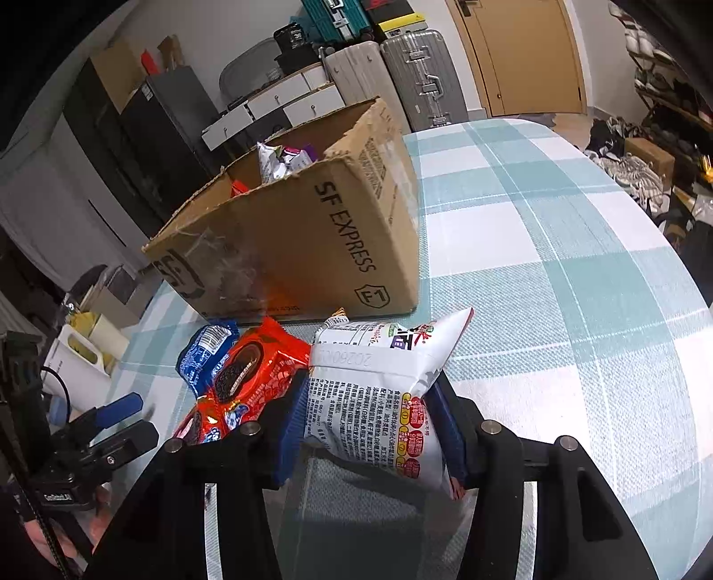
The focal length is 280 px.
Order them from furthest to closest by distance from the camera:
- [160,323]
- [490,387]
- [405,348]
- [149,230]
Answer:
[149,230]
[160,323]
[490,387]
[405,348]

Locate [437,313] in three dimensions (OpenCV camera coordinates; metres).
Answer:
(0.040, 0.002, 0.157)

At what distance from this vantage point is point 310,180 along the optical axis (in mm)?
97

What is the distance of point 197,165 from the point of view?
4.807ft

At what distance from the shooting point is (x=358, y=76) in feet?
3.54

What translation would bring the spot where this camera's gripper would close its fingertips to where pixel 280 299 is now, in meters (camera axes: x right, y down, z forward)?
(-0.059, -0.043, 0.042)

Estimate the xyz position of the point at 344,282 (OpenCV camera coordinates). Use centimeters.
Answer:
(-1.3, -1.4, 14.4)

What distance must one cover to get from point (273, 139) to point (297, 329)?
19.0cm

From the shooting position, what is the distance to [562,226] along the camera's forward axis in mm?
158

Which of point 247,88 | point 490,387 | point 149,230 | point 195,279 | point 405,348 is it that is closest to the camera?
point 405,348

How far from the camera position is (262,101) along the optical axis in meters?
1.19

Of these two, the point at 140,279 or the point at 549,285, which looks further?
the point at 140,279

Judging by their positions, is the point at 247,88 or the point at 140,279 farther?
the point at 140,279

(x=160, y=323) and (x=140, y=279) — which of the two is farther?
(x=140, y=279)

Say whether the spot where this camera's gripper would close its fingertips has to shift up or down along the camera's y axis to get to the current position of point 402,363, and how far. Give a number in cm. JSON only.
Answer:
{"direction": "up", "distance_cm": 1.8}

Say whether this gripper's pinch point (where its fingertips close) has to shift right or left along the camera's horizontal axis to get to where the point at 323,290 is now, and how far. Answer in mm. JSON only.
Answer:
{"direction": "left", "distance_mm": 27}

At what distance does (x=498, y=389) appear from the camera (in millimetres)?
117

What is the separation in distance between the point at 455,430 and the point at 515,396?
6.0 centimetres

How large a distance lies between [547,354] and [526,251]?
7.6cm

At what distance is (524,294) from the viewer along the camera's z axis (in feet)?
0.46

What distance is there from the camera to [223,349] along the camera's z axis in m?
0.18

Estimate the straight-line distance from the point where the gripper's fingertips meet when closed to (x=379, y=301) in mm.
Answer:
48

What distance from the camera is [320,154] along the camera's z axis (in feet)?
0.75

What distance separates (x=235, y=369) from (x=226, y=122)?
183.2cm

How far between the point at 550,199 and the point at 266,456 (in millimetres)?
251

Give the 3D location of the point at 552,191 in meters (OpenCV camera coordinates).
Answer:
(0.160, -0.102, 0.183)

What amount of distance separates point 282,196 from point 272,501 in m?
0.16
